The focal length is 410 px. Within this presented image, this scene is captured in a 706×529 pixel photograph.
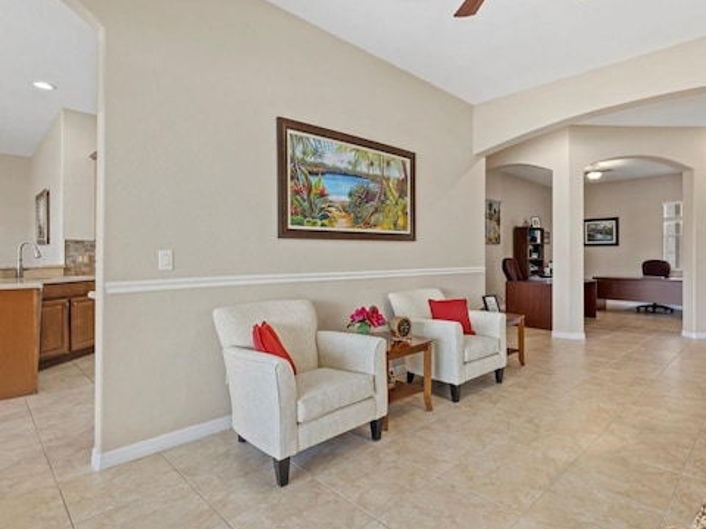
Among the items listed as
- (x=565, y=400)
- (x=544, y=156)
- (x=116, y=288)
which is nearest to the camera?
(x=116, y=288)

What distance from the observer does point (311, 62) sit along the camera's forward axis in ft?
10.6

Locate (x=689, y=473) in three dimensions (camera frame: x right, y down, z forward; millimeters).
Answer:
(1766, 1101, 1978)

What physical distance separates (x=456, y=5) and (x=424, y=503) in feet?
10.4

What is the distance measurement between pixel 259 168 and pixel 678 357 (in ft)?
15.7

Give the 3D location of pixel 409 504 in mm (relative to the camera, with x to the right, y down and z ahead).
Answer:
(269, 1113, 1862)

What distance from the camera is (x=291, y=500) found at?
6.43ft

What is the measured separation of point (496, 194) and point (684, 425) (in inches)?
222

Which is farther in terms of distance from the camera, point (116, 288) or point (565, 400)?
point (565, 400)

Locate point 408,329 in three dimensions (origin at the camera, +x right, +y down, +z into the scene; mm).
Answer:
(426, 492, 3020)

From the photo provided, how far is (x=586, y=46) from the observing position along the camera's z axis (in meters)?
3.29

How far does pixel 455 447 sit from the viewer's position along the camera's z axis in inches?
94.3

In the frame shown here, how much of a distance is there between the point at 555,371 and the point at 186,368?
3.29 meters

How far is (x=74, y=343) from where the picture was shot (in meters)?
4.72

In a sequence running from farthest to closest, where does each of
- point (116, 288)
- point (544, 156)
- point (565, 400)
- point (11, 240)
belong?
1. point (11, 240)
2. point (544, 156)
3. point (565, 400)
4. point (116, 288)

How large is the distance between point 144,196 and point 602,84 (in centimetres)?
394

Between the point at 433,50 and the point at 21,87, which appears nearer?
the point at 433,50

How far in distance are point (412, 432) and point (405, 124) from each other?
2813 mm

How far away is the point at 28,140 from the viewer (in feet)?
21.1

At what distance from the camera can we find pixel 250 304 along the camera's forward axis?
2740 millimetres

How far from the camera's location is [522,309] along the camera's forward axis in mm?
6214

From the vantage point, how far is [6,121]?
560 centimetres

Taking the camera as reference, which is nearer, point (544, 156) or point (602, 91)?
point (602, 91)
